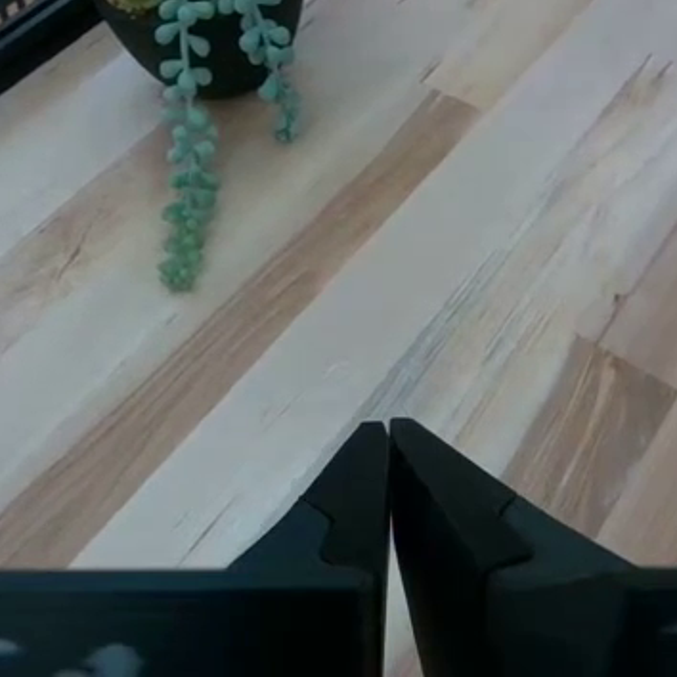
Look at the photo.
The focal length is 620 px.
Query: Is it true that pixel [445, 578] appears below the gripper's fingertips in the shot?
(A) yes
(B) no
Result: (A) yes
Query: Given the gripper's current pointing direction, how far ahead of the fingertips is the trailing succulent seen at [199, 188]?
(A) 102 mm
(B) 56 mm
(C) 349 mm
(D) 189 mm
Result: (D) 189 mm
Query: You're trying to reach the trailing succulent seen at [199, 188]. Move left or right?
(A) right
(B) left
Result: (B) left
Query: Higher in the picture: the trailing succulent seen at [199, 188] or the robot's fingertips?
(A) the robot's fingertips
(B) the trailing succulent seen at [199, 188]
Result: (B) the trailing succulent seen at [199, 188]
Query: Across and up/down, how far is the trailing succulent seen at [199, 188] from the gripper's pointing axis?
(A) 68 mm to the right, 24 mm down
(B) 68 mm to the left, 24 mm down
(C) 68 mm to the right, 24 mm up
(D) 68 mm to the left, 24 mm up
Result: (D) 68 mm to the left, 24 mm up
